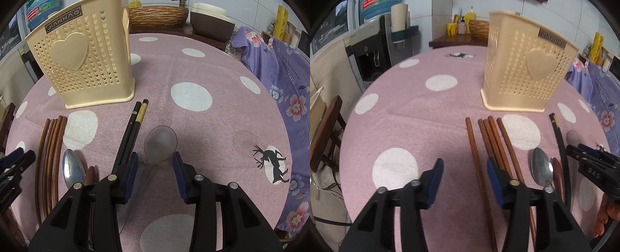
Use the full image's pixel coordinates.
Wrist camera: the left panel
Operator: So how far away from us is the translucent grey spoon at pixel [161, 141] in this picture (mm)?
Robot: Approximately 137mm.
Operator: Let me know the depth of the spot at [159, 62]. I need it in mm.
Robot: Around 242mm.
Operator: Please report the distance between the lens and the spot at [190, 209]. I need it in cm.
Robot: Close to 10cm.
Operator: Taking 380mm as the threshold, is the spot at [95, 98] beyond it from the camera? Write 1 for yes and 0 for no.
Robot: 0
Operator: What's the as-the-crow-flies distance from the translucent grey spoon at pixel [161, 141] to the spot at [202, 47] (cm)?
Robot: Estimated: 37cm.
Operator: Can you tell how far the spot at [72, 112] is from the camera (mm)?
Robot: I'd estimate 165mm.
